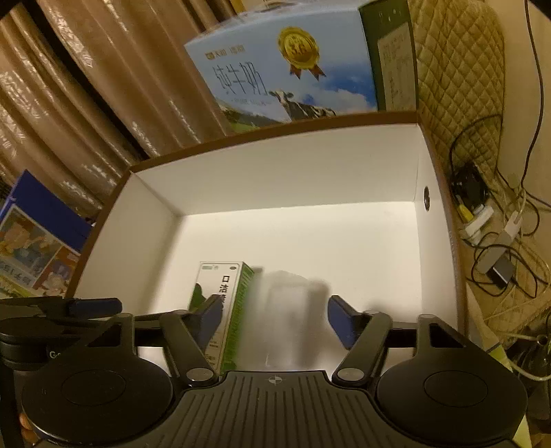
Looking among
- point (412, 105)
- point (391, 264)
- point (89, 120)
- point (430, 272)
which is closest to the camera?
point (430, 272)

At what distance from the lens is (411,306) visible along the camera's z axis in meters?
0.20

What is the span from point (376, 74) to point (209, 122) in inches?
51.09

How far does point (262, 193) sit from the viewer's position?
29.8 centimetres

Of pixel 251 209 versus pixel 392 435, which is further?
pixel 251 209

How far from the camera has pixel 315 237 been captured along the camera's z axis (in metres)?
0.28

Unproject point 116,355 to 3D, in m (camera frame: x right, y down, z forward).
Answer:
(-0.045, 0.033, 0.057)

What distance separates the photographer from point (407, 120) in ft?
0.56

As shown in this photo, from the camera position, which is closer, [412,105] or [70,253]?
[412,105]

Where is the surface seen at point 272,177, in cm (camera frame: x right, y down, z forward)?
(-0.3, -6.4, 26.9)

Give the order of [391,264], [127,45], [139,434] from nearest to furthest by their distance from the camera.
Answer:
[139,434] → [391,264] → [127,45]

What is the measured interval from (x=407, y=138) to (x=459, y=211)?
1.510 ft

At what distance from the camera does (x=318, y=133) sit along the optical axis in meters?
0.21

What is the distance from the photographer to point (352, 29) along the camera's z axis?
0.14 metres

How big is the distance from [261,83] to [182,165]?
13.6 cm

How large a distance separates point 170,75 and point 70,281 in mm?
1180

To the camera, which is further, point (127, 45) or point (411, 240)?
point (127, 45)

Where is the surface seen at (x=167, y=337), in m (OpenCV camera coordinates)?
(-0.035, 0.032, 0.074)

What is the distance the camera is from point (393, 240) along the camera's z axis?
0.801ft

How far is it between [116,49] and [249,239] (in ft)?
4.12

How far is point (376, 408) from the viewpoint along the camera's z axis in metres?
0.04

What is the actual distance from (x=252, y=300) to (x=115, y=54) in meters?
1.33

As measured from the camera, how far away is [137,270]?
0.31 metres
